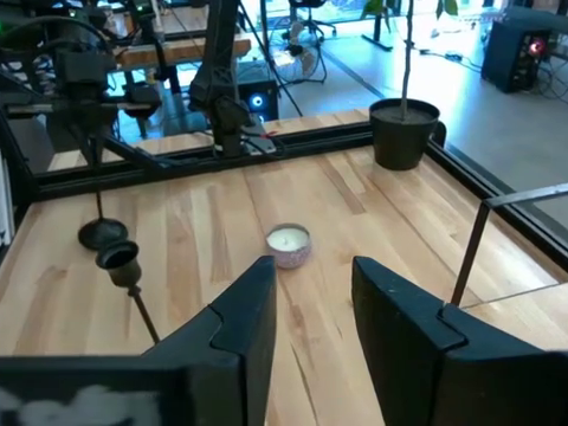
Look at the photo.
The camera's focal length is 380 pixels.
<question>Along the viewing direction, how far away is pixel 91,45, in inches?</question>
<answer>19.2in</answer>
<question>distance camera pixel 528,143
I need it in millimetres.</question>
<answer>2462mm</answer>
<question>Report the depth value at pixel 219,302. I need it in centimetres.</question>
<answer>7.7cm</answer>
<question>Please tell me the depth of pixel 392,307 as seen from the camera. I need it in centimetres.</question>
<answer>7.6cm</answer>
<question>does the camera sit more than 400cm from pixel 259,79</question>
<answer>No</answer>
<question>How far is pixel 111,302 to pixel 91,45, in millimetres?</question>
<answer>328mm</answer>
